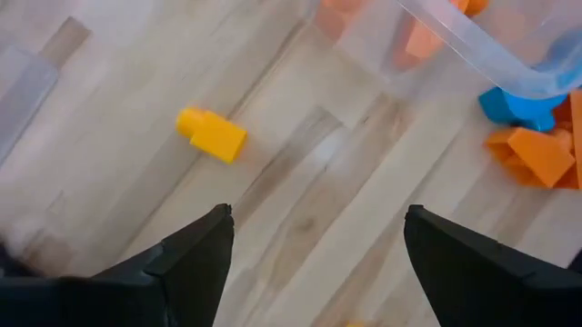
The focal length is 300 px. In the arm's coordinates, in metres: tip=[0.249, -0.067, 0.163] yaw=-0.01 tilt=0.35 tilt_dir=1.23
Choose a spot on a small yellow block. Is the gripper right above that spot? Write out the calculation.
Small yellow block: at (216, 136)
Going straight down, the gripper lands at: (283, 182)
Error right in the picture ≈ -0.057 m
Error up in the picture ≈ 0.040 m
Picture right, in the arm's axes = (cos(yaw), sin(yaw)) = (cos(-0.01), sin(-0.01)) = (1.000, -0.010)
Picture up, in the arm's axes = (-sin(yaw), cos(yaw)) = (0.010, 1.000)
Move = error right × picture right + error up × picture up = -0.057 × (1.000, -0.010) + 0.040 × (0.010, 1.000) = (-0.057, 0.041) m
Target = tip + move = (0.249, -0.067) + (-0.057, 0.041) = (0.192, -0.026) m
Distance to move = √((-0.057)² + 0.041²) = 0.070 m
Lined up (within 0.02 m)? 0.070 ≥ 0.02, so no
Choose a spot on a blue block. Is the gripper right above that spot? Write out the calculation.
Blue block: at (507, 109)
Going straight down, the gripper lands at: (283, 182)
Error right in the picture ≈ 0.205 m
Error up in the picture ≈ 0.068 m
Picture right, in the arm's axes = (cos(yaw), sin(yaw)) = (cos(-0.01), sin(-0.01)) = (1.000, -0.010)
Picture up, in the arm's axes = (-sin(yaw), cos(yaw)) = (0.010, 1.000)
Move = error right × picture right + error up × picture up = 0.205 × (1.000, -0.010) + 0.068 × (0.010, 1.000) = (0.206, 0.066) m
Target = tip + move = (0.249, -0.067) + (0.206, 0.066) = (0.455, -0.001) m
Distance to move = √(0.206² + 0.066²) = 0.216 m
Lined up (within 0.02 m)? 0.216 ≥ 0.02, so no
